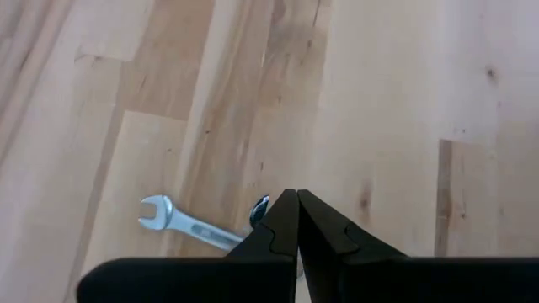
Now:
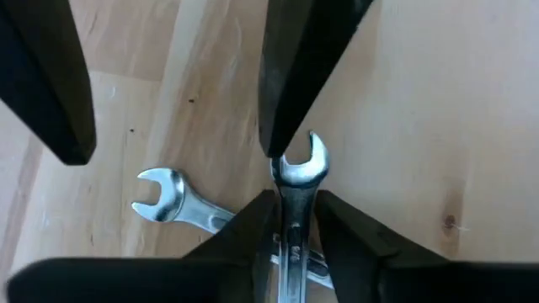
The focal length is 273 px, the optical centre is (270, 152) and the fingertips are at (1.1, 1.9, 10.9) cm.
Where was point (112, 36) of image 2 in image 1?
[157, 94]
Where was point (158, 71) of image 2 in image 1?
[185, 113]
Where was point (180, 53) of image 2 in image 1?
[200, 104]
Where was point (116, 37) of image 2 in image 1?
[160, 95]
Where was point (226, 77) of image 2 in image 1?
[230, 117]
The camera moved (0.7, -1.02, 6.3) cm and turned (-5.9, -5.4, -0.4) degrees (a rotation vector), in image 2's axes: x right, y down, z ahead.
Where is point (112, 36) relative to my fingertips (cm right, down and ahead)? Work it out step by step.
Same point in image 1: (157, 94)
Lens distortion: small
With the camera's turn undone = (157, 94) rotated by (5.9, 5.4, 0.4) degrees = (184, 66)
Parallax in x = 184 - 112 = 72 px
Pixels from centre = 184 - 270 = -86 px
Depth = (focal length * move right - pixels from centre * move ahead) / parallax = (273 * 0.7 - (-86) * 6.3) / 72 = (191.1 - (-541.8)) / 72 = 732.9 / 72 = 10.2 cm
Right of the camera = (x - centre x) * depth / focal length = (112 - 270) * 10.2 / 273 = -5.9 cm
Down from the camera = (y - centre y) * depth / focal length = (36 - 152) * 10.2 / 273 = -4.3 cm
From the fingertips = (right, down, depth) - fingertips = (-5.9, -4.3, 10.2) - (1.1, 1.9, 10.9) = (-7.0, -6.2, -0.7) cm
If I closed now, would that point be between the fingertips? no
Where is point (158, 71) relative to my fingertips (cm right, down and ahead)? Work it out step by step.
Same point in image 1: (185, 113)
Lens distortion: small
With the camera's turn undone = (185, 113) rotated by (5.9, 5.4, 0.4) degrees = (211, 85)
Parallax in x = 211 - 158 = 53 px
Pixels from centre = 211 - 270 = -59 px
Depth = (focal length * move right - pixels from centre * move ahead) / parallax = (273 * 0.7 - (-59) * 6.3) / 53 = (191.1 - (-371.7)) / 53 = 562.8 / 53 = 10.6 cm
Right of the camera = (x - centre x) * depth / focal length = (158 - 270) * 10.6 / 273 = -4.3 cm
Down from the camera = (y - centre y) * depth / focal length = (71 - 152) * 10.6 / 273 = -3.1 cm
From the fingertips = (right, down, depth) - fingertips = (-4.3, -3.1, 10.6) - (1.1, 1.9, 10.9) = (-5.4, -5.0, -0.3) cm
If I closed now, would that point be between the fingertips? no
